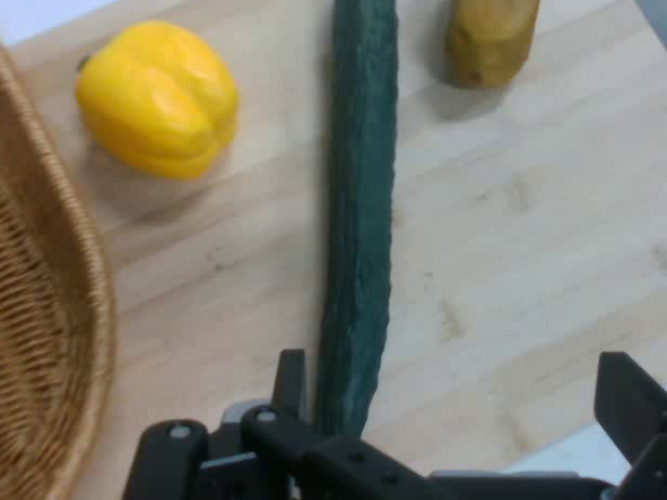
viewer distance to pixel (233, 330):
364 millimeters.
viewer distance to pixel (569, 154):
379 millimeters.
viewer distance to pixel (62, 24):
399 millimeters.
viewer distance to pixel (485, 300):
363 millimeters.
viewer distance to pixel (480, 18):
343 millimeters.
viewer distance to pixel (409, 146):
382 millimeters.
